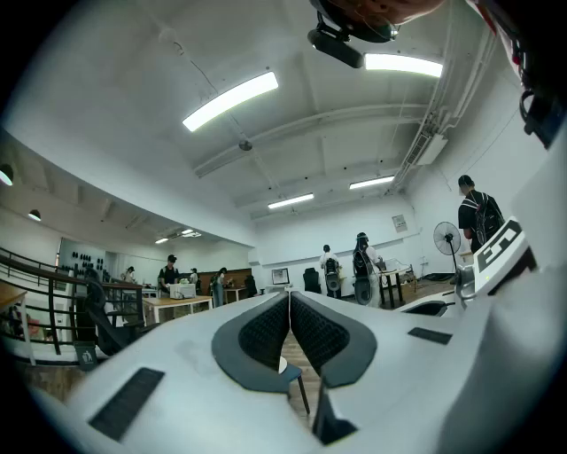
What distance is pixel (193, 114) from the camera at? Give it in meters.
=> The depth is 1.012 meters.
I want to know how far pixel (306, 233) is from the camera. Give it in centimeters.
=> That's 425.7 centimeters.
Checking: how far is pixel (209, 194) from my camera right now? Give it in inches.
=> The camera is 110.3 inches from pixel (209, 194).
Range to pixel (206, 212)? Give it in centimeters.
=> It's roughly 265.8 centimeters from the lens.
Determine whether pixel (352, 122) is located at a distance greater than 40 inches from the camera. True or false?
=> true
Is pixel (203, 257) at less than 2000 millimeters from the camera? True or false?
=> false
